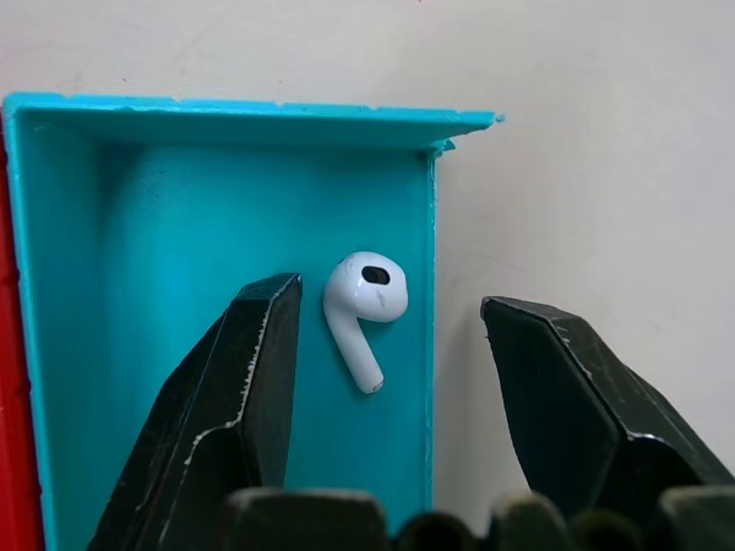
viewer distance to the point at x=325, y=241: 110 millimeters
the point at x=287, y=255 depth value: 109 millimeters
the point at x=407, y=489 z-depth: 117 millimeters
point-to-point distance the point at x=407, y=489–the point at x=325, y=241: 63 millimeters
